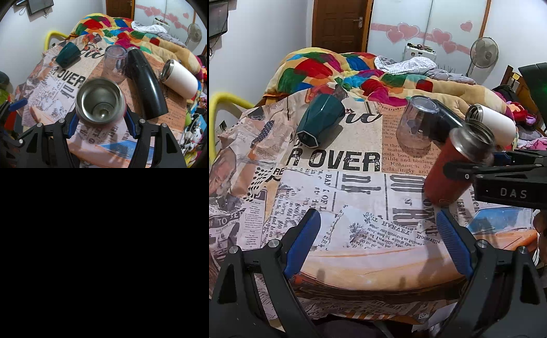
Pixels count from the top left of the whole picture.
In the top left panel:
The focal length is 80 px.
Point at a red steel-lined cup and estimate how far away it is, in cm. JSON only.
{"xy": [100, 101], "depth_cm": 9.2}
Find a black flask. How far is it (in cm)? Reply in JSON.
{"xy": [144, 88], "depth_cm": 15.2}
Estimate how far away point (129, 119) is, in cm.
8.2
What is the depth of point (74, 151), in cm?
14.0
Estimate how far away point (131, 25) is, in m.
0.65
